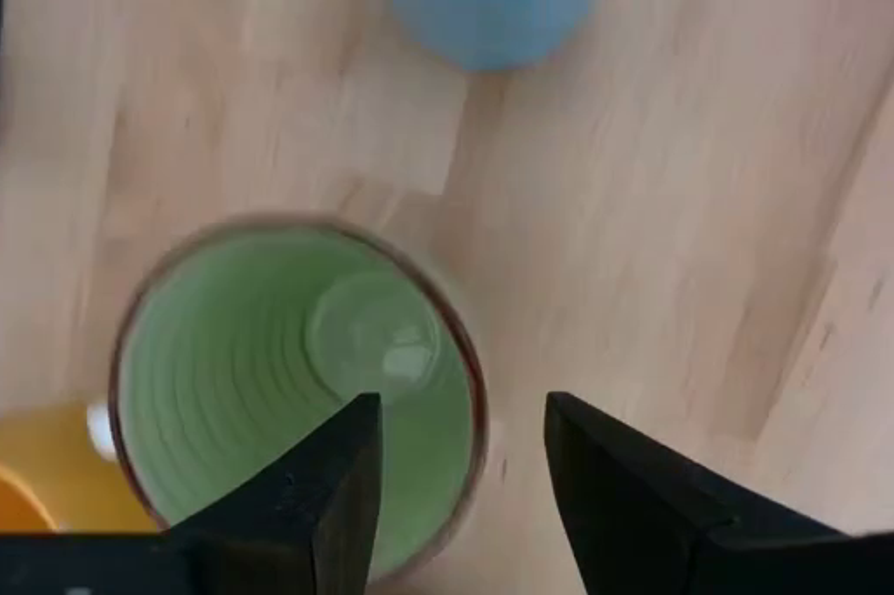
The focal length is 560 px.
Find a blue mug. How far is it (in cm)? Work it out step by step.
Pixel: (487, 33)
Endpoints: (413, 35), (569, 35)
Size in the image = 569 - 413 = 156 px
Real size ~ 5.7 cm
Distance = focal length * real size / size in the image = 560 * 5.7 / 156 = 20.5 cm
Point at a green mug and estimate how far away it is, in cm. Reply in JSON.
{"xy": [287, 315], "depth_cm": 20.3}
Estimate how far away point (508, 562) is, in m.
0.232
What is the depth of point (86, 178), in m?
0.236
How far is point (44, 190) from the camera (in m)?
0.240
